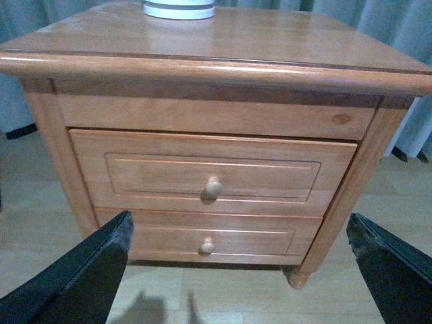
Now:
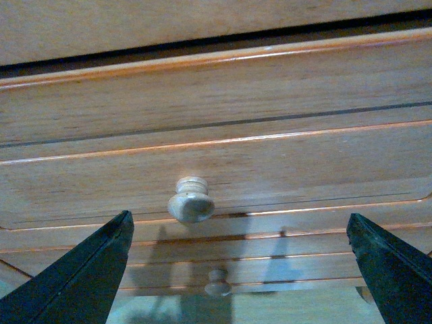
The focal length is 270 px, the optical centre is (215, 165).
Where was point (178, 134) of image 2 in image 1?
[215, 159]
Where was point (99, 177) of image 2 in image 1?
[179, 172]
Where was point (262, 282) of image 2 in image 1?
[231, 254]
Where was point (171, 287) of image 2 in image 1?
[177, 252]
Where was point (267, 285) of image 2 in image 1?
[233, 258]
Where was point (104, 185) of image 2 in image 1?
[179, 176]
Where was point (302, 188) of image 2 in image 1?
[255, 189]
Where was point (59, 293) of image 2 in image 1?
on the gripper
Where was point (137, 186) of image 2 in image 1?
[192, 178]
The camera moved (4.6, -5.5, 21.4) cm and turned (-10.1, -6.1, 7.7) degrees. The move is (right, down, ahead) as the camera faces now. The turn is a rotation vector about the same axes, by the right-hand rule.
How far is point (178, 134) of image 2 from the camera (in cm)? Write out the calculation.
Same point in image 1: (215, 159)
Lens distortion: small
With the camera's turn undone = (215, 159) rotated by (10.1, 6.1, -7.7) degrees = (240, 109)
Parallax in x = 240 − 178 = 62 px
Pixels from centre = 240 − 215 = 25 px
Depth = (focal length × move right − pixels from centre × move ahead) / parallax = (270 × 4.6 − 25 × 21.4) / 62 = (1242 − 535) / 62 = 707 / 62 = 11.4 cm
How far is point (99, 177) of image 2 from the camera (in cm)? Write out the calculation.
Same point in image 1: (179, 172)
Lens distortion: small
With the camera's turn undone = (179, 172) rotated by (10.1, 6.1, -7.7) degrees = (206, 127)
Parallax in x = 206 − 99 = 107 px
Pixels from centre = 206 − 215 = -9 px
Depth = (focal length × move right − pixels from centre × move ahead) / parallax = (270 × 4.6 − (-9) × 21.4) / 107 = (1242 − (-192.6)) / 107 = 1434.6 / 107 = 13.4 cm
